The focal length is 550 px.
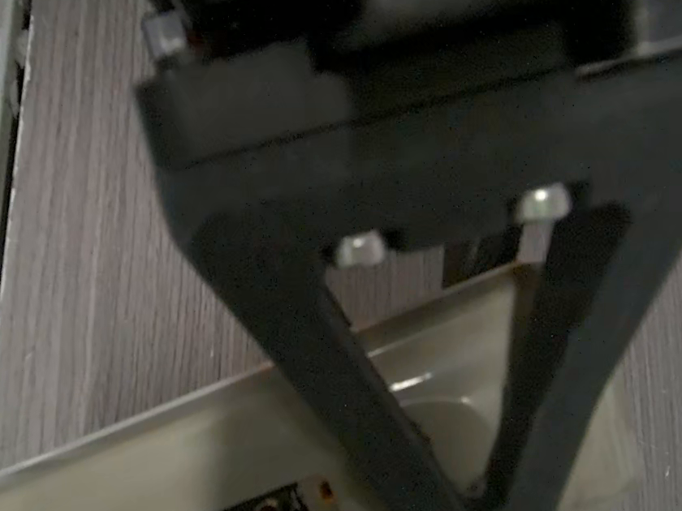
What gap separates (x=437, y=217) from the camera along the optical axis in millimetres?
63

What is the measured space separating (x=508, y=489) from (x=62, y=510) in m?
0.073

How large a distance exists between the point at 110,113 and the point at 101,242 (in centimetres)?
4.5

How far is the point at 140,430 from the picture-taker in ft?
0.295

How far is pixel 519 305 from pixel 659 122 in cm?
3.9

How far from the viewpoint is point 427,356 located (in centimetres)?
9.3

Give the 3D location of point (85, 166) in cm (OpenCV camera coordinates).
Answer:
(-9.2, -3.0, 18.6)

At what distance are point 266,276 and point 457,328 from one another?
0.043 m

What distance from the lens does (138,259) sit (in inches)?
7.46

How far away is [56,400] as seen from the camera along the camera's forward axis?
17.2cm

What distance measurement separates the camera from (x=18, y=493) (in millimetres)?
87

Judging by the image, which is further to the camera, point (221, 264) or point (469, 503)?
point (469, 503)

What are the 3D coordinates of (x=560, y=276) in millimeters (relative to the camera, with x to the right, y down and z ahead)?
(29, 3, 79)

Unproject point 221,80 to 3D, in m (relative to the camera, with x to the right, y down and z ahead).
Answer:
(-0.012, -0.016, 0.054)

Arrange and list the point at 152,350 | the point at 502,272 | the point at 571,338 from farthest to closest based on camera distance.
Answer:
the point at 152,350 > the point at 502,272 > the point at 571,338

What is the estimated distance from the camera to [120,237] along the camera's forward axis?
18.8 centimetres

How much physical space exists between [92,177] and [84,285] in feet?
0.121

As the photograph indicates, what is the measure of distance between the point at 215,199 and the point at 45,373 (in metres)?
0.150

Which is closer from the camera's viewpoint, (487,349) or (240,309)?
(240,309)

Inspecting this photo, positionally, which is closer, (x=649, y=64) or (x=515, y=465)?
(x=649, y=64)

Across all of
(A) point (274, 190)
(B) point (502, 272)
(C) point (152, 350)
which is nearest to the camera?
(A) point (274, 190)

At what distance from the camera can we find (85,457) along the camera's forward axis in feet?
0.291

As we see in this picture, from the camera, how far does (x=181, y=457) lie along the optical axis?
0.088 m
